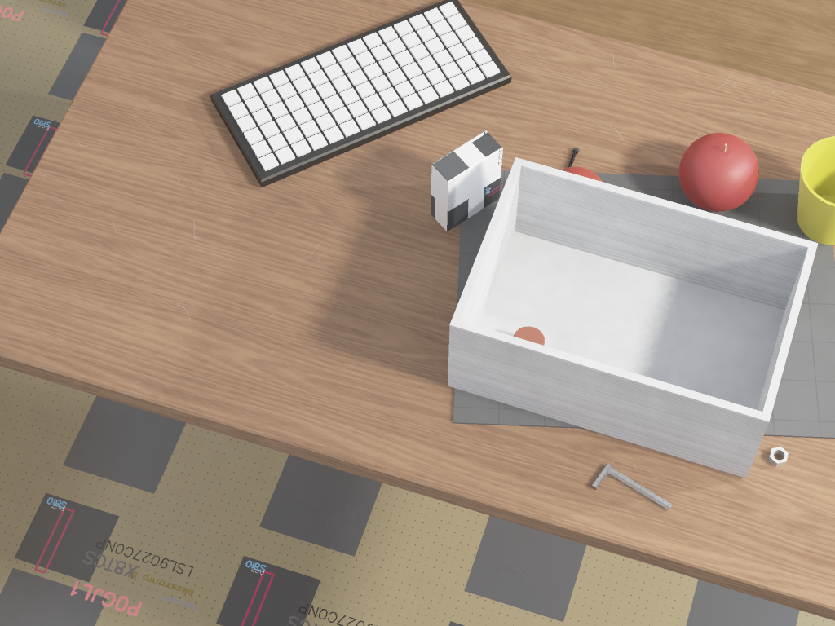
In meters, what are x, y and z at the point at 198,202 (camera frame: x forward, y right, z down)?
(1.757, -0.229, -0.116)

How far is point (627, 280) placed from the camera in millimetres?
1702

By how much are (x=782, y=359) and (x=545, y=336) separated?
0.252 m

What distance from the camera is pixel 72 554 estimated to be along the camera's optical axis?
2301 millimetres

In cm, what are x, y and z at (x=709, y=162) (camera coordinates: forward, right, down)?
(169.3, 29.4, -15.2)

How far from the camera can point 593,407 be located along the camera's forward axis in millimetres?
1579

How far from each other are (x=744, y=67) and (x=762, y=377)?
2.054 ft

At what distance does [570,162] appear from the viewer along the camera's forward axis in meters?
1.777

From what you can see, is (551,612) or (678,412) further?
(551,612)

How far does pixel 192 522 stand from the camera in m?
2.325

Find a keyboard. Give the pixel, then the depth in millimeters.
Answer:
(359, 90), 1811 millimeters

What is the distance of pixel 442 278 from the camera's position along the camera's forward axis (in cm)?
171.0

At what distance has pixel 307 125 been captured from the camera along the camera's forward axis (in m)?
1.787

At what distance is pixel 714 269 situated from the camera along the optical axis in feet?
5.469

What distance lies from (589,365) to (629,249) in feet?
0.691

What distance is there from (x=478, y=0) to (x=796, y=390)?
0.793 m

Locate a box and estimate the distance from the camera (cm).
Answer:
(466, 180), 167.9 cm

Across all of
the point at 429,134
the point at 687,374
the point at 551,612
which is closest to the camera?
the point at 687,374

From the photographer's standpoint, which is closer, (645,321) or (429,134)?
(645,321)
